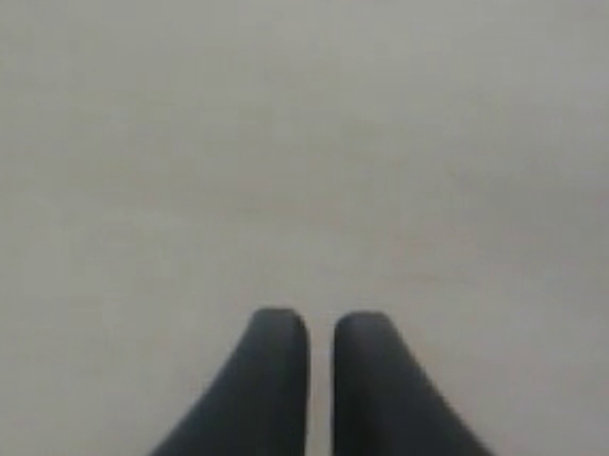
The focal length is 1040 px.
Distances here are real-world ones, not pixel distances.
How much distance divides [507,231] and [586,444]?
112 mm

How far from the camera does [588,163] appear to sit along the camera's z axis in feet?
1.58

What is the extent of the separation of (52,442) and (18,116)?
19.2cm

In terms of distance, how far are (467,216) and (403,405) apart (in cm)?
36.0

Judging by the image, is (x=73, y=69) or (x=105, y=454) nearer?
(x=105, y=454)

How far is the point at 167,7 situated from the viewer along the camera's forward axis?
0.58 meters

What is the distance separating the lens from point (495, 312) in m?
0.40

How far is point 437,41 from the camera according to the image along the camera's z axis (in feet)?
1.86

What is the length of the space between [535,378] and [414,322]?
48 mm

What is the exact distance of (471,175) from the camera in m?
0.47

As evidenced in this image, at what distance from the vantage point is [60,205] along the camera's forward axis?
17.03 inches

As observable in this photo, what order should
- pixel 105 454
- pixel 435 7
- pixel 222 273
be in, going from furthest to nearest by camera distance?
pixel 435 7 > pixel 222 273 > pixel 105 454

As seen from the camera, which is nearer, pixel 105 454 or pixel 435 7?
pixel 105 454

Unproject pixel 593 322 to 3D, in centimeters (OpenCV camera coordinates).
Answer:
(10.9, 3.6, 39.8)

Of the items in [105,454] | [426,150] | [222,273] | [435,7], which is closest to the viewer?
[105,454]

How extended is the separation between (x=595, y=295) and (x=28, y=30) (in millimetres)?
317

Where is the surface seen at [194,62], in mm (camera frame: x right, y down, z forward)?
(-56, -84, 530)

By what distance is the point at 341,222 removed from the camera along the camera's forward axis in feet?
1.43

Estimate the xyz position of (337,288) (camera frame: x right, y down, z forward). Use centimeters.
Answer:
(1.3, 2.3, 40.3)

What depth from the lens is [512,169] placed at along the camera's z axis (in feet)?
1.55

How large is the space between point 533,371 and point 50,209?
201mm

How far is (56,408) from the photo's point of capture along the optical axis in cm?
35.1

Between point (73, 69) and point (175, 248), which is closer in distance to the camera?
point (175, 248)
